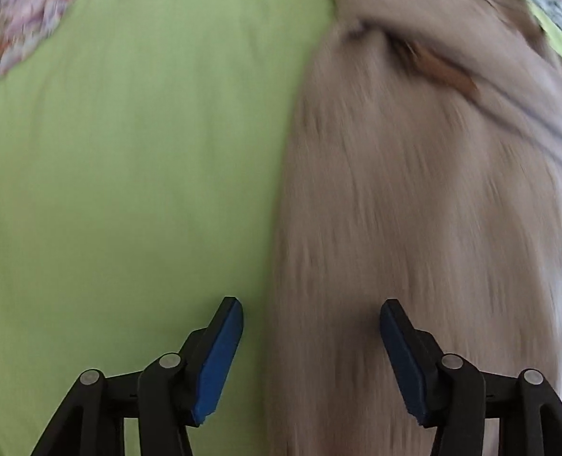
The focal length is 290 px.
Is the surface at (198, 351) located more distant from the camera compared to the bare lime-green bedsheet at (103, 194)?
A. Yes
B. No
B

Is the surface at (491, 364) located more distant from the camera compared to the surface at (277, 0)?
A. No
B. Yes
A

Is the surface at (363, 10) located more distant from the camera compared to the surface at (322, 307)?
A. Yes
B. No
A

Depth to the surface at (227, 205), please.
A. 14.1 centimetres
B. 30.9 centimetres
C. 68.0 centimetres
A

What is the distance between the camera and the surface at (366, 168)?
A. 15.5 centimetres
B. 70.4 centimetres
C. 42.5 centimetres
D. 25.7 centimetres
A

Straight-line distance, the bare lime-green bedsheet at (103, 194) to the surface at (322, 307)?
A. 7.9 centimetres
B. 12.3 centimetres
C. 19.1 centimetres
B

